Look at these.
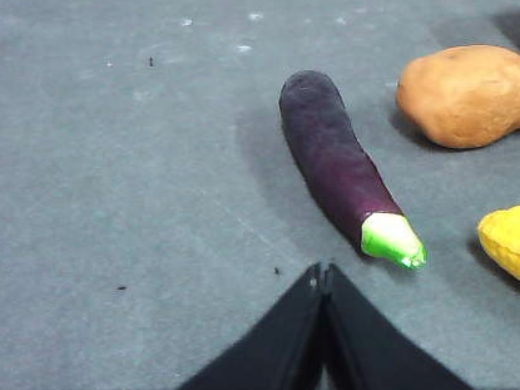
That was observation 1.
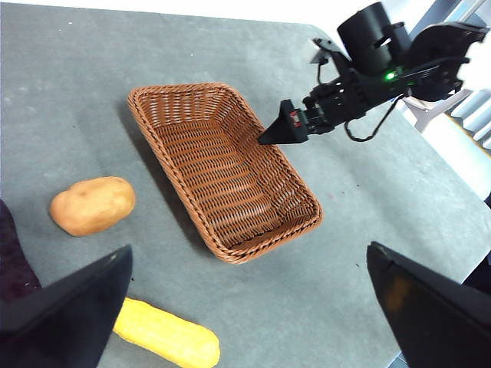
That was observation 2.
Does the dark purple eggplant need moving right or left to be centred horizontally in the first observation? left
